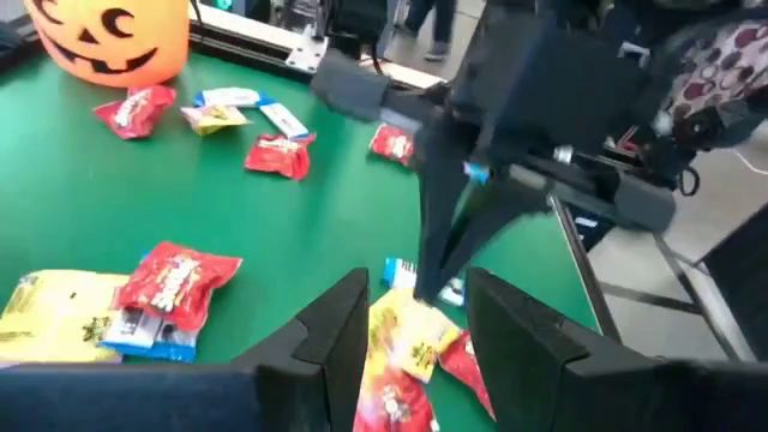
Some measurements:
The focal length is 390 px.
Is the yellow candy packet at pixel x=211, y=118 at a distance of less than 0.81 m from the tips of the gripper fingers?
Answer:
Yes.
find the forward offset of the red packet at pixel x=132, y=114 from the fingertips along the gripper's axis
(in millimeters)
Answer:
340
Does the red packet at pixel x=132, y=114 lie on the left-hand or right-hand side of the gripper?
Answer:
left
